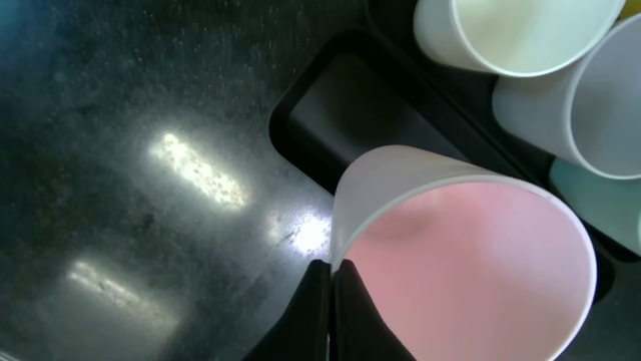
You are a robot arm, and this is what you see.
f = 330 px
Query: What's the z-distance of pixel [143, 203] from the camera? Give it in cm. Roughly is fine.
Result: 24 centimetres
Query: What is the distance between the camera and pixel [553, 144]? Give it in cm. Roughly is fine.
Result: 18 centimetres
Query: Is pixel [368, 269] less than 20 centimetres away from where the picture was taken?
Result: Yes
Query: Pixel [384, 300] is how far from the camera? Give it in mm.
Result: 136 millimetres
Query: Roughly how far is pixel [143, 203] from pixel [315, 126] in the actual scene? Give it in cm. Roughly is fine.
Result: 14 centimetres
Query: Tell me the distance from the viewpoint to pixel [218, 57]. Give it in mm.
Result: 225 millimetres
